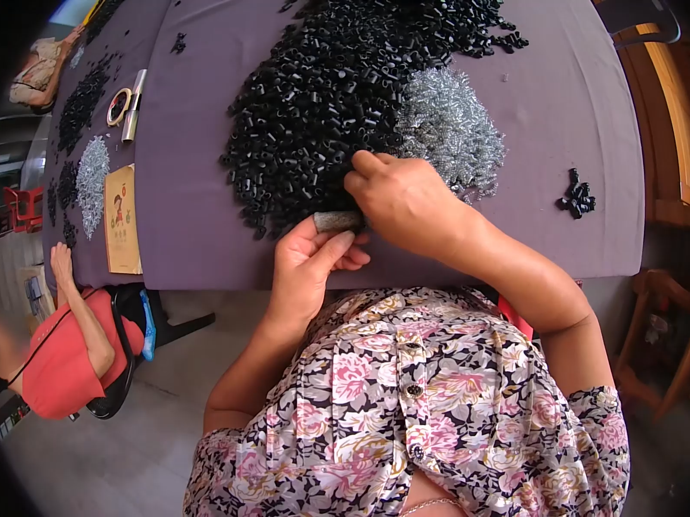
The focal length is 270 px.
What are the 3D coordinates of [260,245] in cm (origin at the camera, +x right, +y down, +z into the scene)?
(-11.0, -1.8, 33.5)

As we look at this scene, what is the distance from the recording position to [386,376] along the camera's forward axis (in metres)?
0.188

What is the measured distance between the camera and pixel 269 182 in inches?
12.13

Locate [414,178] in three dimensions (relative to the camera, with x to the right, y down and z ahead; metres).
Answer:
(0.060, -0.071, 0.219)

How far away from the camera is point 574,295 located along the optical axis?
7.97 inches

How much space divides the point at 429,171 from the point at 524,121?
0.188 metres

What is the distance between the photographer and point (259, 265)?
13.40 inches

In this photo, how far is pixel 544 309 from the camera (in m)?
0.209

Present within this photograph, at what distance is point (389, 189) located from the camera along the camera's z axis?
21.9 centimetres

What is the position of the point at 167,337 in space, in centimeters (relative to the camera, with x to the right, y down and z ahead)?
(-65.0, 27.1, 76.8)

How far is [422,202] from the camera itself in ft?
0.705

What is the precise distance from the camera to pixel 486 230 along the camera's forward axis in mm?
216

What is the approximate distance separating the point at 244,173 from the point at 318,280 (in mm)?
176

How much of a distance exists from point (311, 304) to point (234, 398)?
16.9 centimetres

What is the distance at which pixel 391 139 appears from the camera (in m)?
0.257

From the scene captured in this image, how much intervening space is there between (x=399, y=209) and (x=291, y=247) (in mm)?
115

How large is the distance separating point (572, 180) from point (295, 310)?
401 mm

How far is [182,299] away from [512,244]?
1243mm
